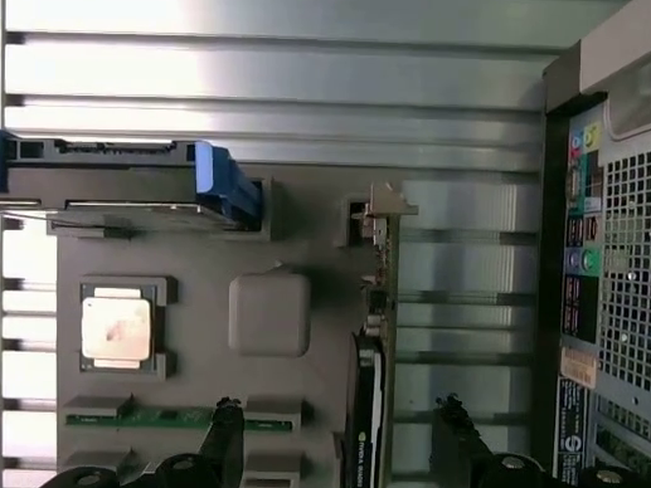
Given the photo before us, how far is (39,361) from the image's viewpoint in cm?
31.7

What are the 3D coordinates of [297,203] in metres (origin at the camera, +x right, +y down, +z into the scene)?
(-0.018, -0.026, 0.317)

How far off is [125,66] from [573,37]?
0.290 m

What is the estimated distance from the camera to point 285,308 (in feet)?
0.577

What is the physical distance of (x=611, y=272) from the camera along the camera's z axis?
0.260 meters

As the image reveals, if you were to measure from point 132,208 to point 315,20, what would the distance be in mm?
208

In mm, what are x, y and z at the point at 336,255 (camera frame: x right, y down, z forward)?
(7, 8, 317)

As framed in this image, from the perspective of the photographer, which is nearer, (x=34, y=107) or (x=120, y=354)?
(x=120, y=354)

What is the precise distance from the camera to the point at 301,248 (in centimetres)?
31.6

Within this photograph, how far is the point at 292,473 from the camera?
0.290 metres

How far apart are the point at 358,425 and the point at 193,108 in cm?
22.0

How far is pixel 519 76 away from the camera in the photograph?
0.325 m

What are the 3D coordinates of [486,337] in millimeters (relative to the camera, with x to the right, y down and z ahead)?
(105, 61, 323)

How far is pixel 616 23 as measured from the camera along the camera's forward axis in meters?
0.241

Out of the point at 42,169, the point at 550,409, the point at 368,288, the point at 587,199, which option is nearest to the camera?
the point at 42,169

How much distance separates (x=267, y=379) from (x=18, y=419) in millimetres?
169

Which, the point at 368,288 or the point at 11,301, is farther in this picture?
the point at 11,301

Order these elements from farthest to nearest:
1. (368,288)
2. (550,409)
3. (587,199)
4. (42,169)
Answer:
1. (550,409)
2. (587,199)
3. (368,288)
4. (42,169)

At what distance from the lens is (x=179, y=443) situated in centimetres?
31.0

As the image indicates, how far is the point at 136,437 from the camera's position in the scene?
1.015 ft

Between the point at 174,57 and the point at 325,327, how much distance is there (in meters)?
0.200

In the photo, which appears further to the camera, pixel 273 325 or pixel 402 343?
pixel 402 343

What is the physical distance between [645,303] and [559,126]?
4.88 inches
